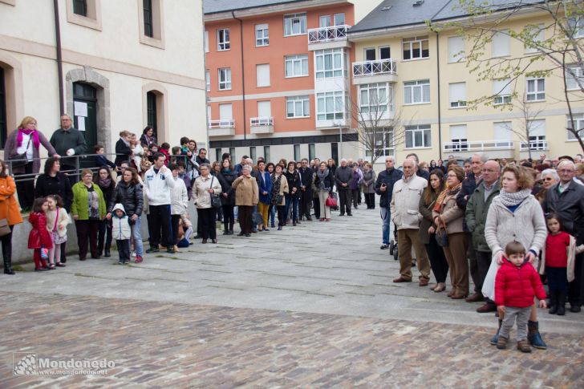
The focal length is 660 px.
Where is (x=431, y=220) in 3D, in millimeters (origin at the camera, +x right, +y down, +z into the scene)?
(2073, 380, 9719)

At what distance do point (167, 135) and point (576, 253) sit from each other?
15154 mm

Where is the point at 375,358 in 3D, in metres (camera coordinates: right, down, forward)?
(0.81, 1.61, 6.43)

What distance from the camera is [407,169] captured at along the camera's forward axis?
1038 centimetres

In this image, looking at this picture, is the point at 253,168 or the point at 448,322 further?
the point at 253,168

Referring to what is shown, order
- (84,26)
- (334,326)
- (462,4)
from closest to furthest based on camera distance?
(334,326)
(462,4)
(84,26)

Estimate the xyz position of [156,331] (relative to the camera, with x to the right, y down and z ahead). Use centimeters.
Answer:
(-158, 160, 763)

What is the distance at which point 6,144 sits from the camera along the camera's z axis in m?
13.6

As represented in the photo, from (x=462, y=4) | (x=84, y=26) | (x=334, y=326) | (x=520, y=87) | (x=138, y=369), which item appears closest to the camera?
(x=138, y=369)

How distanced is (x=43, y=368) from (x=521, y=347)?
4.69 meters

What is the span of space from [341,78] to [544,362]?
45.0 metres

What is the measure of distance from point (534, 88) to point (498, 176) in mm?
38287

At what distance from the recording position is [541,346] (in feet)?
22.0

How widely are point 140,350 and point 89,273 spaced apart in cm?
561

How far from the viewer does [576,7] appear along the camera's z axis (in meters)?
12.5

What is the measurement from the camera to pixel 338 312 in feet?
28.2

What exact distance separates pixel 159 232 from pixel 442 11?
3677cm

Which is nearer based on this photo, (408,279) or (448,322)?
(448,322)

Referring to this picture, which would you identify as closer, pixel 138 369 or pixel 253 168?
pixel 138 369

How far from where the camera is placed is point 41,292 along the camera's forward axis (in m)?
10.2

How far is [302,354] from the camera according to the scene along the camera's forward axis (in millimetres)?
6594

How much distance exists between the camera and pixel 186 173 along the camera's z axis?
675 inches

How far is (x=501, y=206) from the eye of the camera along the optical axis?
24.6ft
